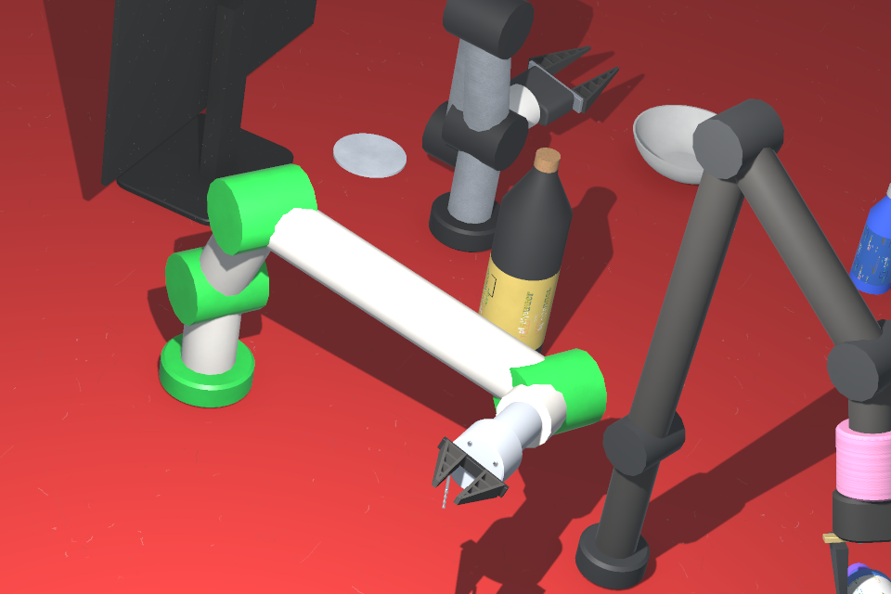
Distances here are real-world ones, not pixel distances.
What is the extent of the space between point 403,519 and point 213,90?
699 millimetres

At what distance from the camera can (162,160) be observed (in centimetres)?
317.7

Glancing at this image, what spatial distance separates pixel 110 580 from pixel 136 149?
64.6 cm

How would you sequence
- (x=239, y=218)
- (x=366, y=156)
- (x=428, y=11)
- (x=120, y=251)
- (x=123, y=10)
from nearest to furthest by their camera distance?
(x=239, y=218), (x=123, y=10), (x=120, y=251), (x=366, y=156), (x=428, y=11)

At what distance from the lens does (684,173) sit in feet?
10.785

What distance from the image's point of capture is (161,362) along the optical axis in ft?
9.204

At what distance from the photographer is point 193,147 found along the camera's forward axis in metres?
3.213

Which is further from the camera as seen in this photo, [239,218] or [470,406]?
[470,406]

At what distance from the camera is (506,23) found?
287.2 cm

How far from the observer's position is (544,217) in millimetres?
2792

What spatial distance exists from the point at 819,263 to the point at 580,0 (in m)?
1.485

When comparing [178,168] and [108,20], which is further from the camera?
[108,20]

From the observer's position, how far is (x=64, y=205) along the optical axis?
3078 millimetres

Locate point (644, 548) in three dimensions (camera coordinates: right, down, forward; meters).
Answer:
(0.228, 0.288, 2.668)

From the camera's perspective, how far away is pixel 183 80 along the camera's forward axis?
3002 mm

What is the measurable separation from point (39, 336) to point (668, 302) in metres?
0.844

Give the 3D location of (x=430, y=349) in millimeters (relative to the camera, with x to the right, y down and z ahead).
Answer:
(-17, 58, 2577)
